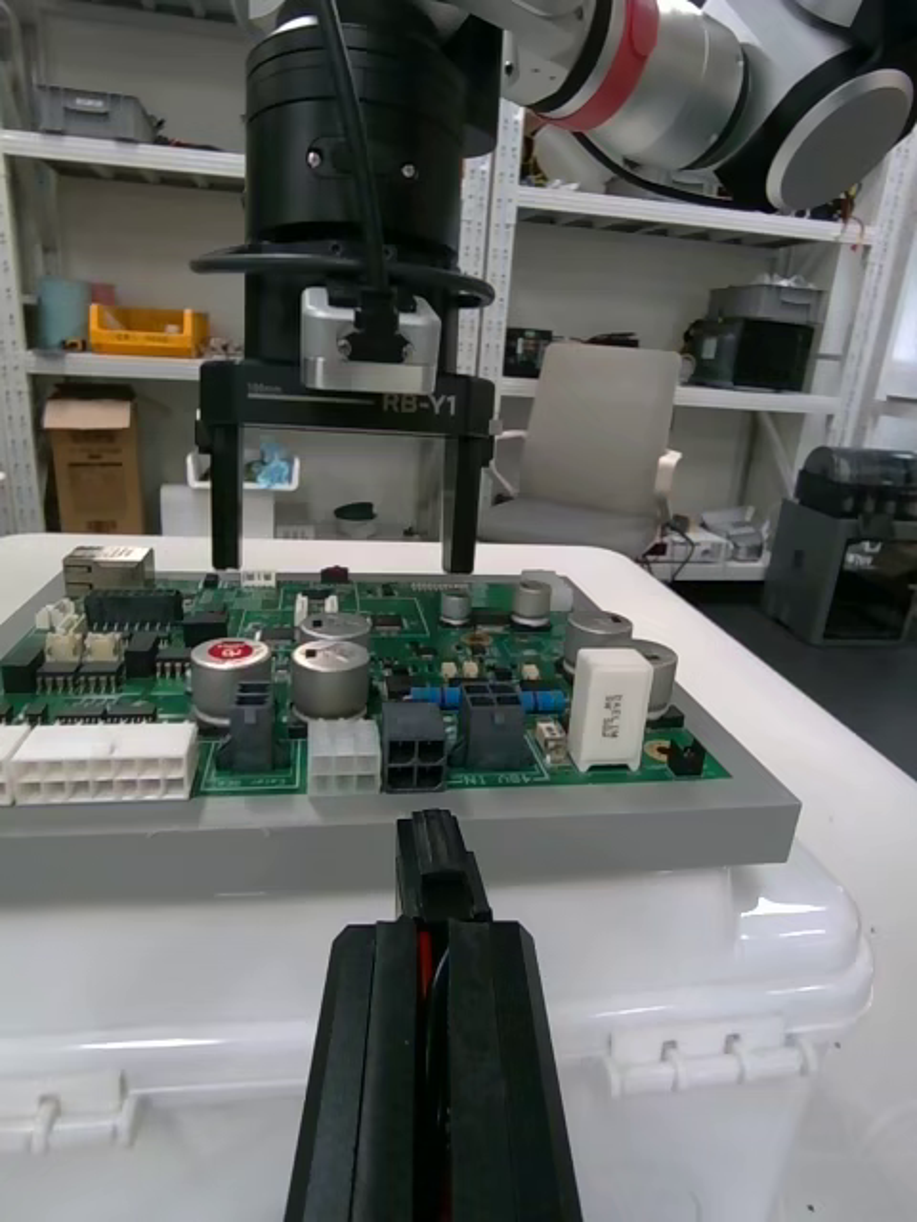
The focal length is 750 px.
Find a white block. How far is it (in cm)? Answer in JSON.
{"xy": [610, 711], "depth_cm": 16.2}
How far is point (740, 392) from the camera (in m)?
2.707
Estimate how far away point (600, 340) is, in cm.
300.7
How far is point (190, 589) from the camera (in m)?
0.267
